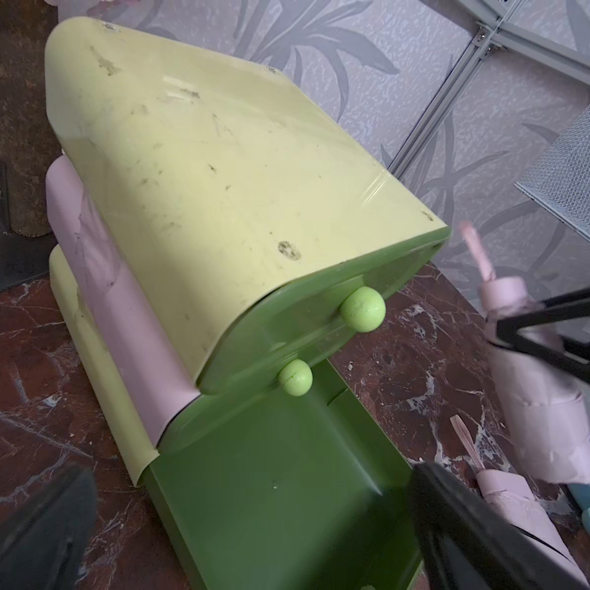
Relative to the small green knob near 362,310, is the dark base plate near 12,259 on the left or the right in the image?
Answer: left
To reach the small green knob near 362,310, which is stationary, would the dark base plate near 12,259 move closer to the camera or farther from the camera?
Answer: closer
